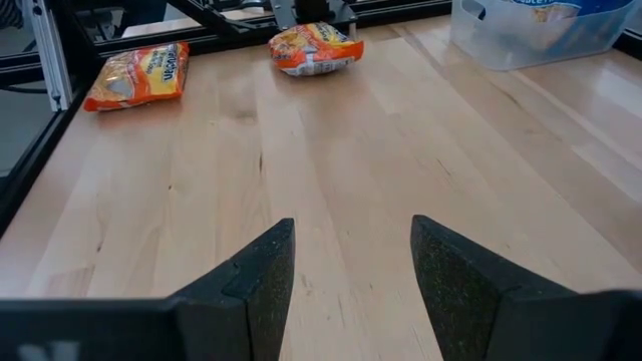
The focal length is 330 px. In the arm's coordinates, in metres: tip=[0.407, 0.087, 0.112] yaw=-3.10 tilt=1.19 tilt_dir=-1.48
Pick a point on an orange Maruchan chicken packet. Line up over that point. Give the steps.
Orange Maruchan chicken packet: at (141, 76)
Where the gripper would land: below the picture
Error right in the picture ≈ -0.248 m
Error up in the picture ≈ 0.321 m
Picture right, in the arm's axes = (cos(yaw), sin(yaw)) = (cos(-3.10), sin(-3.10)) = (-0.999, -0.042)
Picture up, in the arm's axes = (-sin(yaw), cos(yaw)) = (0.042, -0.999)
Move = error right × picture right + error up × picture up = -0.248 × (-0.999, -0.042) + 0.321 × (0.042, -0.999) = (0.261, -0.310) m
Target = tip + move = (0.407, 0.087) + (0.261, -0.310) = (0.668, -0.223) m
Distance to move = √(0.261² + (-0.310)²) = 0.405 m
Lined up before moving (within 0.02 m)? 0.405 ≥ 0.02, so no
